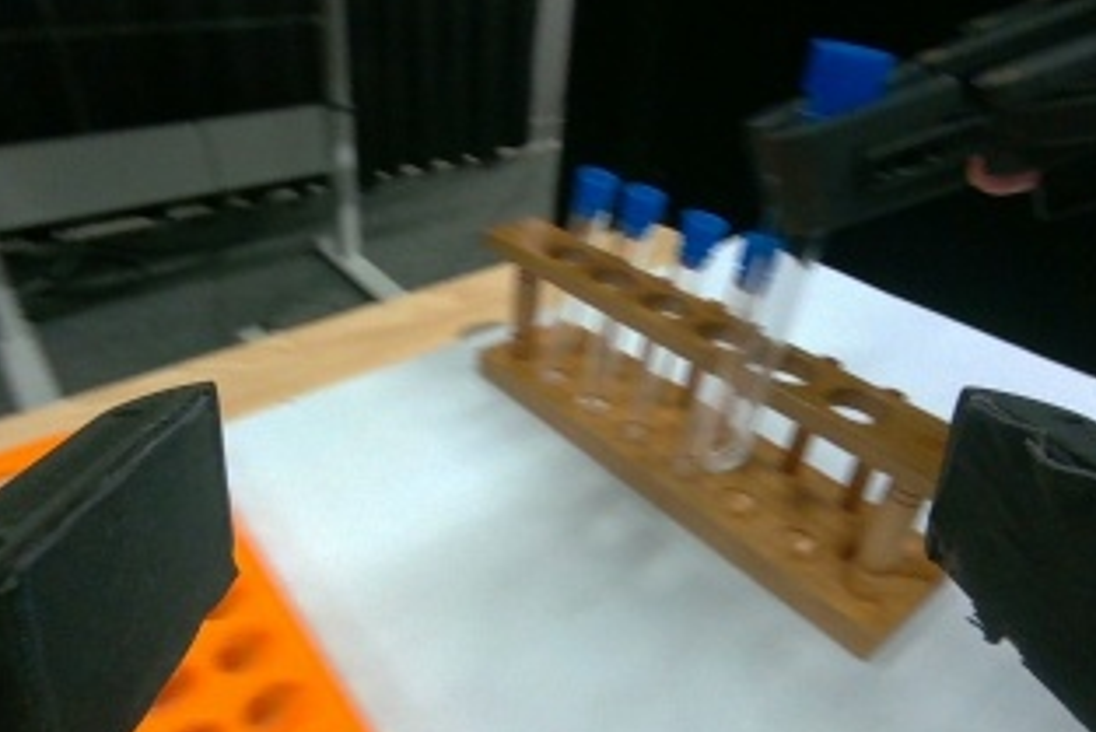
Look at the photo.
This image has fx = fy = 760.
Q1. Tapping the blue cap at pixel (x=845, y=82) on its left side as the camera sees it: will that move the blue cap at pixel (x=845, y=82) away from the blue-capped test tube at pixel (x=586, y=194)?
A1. yes

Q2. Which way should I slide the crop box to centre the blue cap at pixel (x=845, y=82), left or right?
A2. right

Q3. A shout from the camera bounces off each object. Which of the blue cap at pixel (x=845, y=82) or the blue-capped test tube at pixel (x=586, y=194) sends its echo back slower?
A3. the blue-capped test tube

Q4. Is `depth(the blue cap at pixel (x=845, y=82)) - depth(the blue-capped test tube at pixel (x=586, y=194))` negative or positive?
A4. negative

